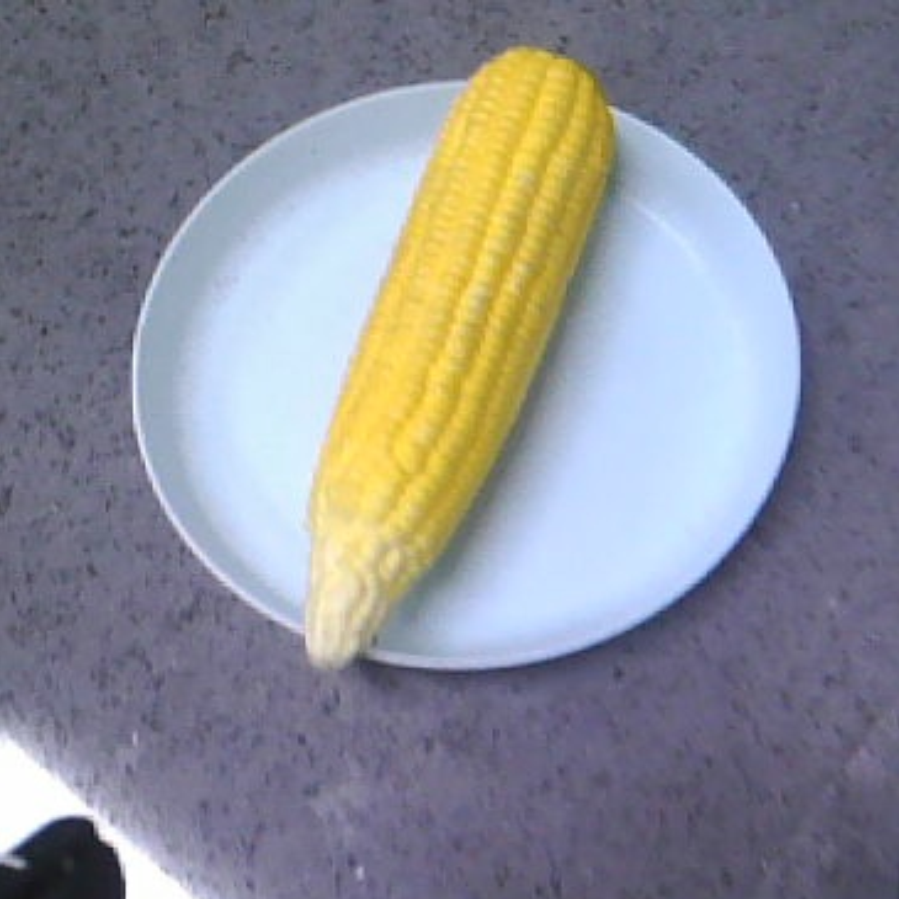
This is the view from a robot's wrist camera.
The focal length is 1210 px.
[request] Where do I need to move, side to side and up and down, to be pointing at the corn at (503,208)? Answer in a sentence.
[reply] The end effector points straight at the corn at (503,208) after shifting 0.4 cm left and 4.6 cm up.
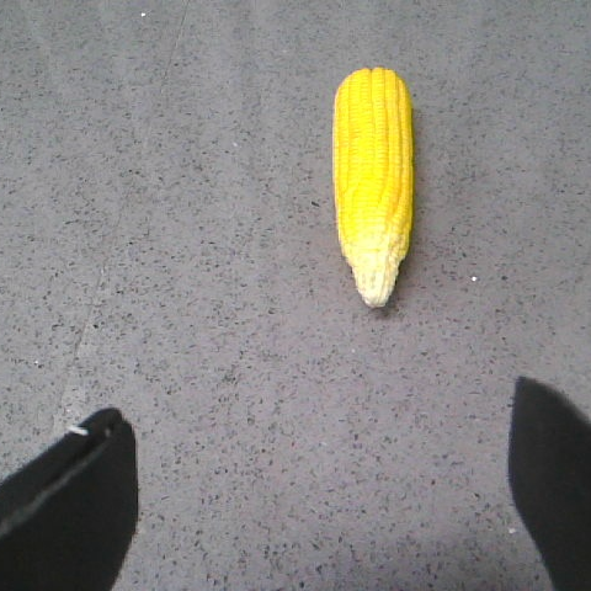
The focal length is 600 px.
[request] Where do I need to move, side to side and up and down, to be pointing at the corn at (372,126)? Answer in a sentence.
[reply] The end effector points straight at the corn at (372,126) after shifting 3.0 cm right and 3.0 cm up.
